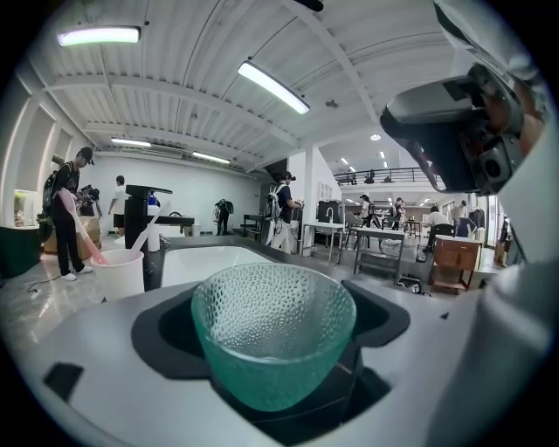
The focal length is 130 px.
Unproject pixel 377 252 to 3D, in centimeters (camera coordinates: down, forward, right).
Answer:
(54.7, 187.4, 163.8)

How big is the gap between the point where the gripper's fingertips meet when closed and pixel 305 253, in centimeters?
275.3

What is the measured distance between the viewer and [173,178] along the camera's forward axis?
3.323 m

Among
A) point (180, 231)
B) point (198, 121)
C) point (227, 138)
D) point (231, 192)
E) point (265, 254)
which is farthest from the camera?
point (231, 192)

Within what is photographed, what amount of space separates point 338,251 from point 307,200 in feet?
4.310

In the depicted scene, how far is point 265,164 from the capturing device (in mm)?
4160

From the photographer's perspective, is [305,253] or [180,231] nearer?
[180,231]

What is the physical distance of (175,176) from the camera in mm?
3353

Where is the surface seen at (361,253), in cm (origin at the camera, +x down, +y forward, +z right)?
(60.1, 210.0, 145.5)

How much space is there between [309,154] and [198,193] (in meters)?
3.589

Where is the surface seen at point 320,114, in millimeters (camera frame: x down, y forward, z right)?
(-2033, 2080, 795)

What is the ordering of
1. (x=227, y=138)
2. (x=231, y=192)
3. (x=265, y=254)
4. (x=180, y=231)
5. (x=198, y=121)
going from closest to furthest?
1. (x=265, y=254)
2. (x=180, y=231)
3. (x=198, y=121)
4. (x=227, y=138)
5. (x=231, y=192)

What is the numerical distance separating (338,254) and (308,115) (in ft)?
9.326

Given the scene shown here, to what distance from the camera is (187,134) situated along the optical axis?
8.741 feet

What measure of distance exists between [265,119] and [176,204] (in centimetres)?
353.8

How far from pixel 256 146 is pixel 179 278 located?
3989 millimetres

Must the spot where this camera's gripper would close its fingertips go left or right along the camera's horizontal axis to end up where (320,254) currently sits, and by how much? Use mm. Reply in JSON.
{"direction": "right", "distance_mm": 923}

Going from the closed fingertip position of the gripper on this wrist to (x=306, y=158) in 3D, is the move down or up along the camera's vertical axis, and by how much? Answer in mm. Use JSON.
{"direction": "up", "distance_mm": 1527}

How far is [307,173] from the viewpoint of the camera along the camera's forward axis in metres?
2.956

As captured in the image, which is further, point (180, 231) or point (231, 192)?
point (231, 192)

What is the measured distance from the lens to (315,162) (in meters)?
2.904

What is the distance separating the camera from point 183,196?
3.612m

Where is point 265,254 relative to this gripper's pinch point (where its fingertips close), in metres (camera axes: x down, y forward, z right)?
(0.070, 0.350, -0.060)

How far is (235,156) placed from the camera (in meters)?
3.788

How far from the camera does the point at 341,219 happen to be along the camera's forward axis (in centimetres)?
295.5

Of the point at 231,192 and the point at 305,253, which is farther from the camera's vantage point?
the point at 231,192

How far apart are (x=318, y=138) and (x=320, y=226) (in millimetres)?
2010
